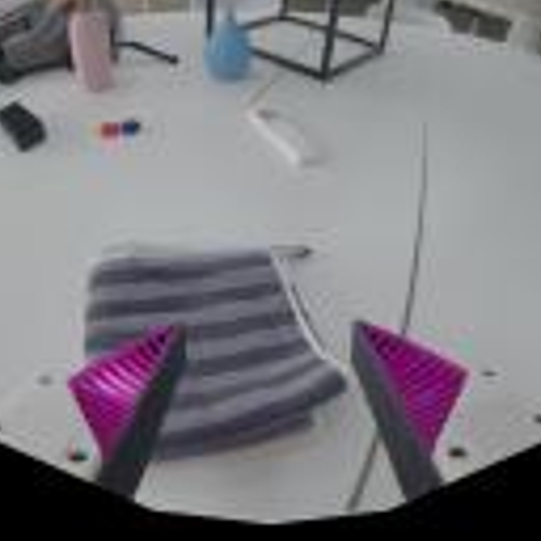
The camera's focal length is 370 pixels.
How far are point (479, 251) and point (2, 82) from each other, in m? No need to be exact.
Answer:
0.95
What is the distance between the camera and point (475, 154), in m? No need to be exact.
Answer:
0.54
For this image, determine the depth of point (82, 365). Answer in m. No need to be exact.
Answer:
0.28
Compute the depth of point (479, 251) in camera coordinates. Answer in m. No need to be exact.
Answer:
0.40
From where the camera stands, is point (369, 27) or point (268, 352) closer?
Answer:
point (268, 352)
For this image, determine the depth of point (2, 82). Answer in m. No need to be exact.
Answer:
0.58
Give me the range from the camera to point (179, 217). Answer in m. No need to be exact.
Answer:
0.40
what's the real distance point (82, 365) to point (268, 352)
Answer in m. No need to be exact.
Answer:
0.16
